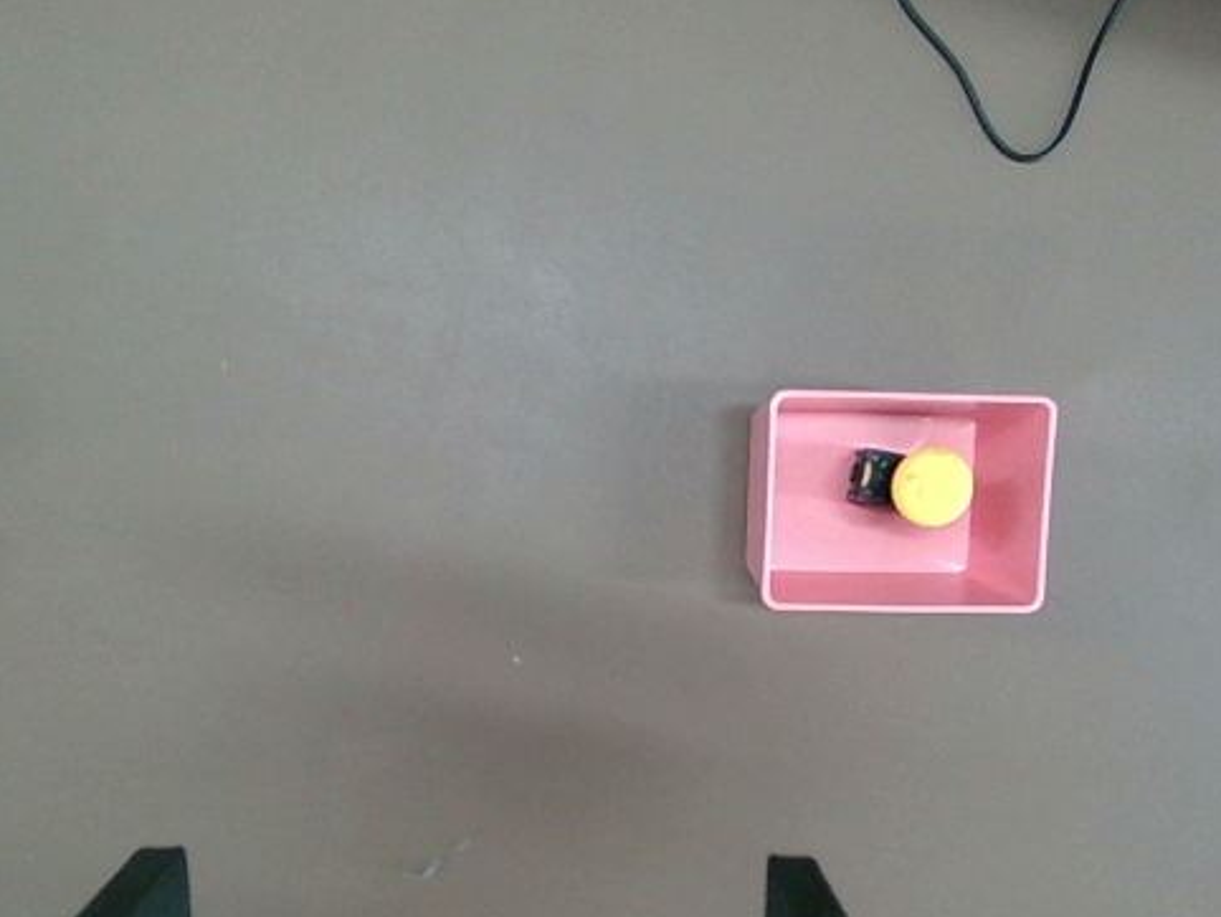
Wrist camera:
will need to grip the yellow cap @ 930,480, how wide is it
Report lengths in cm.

Somewhere near 3.7 cm.

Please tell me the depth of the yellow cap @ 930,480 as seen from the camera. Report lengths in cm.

Roughly 46.9 cm.

